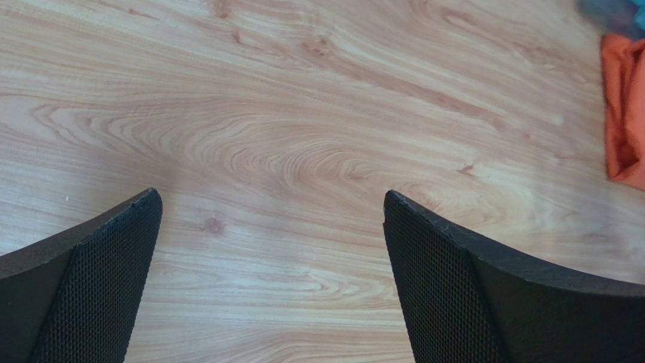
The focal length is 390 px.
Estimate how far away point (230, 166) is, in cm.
28.1
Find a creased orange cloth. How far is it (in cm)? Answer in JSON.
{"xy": [623, 53], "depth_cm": 51.4}
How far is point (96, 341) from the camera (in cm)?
9.7
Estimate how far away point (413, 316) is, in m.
0.119
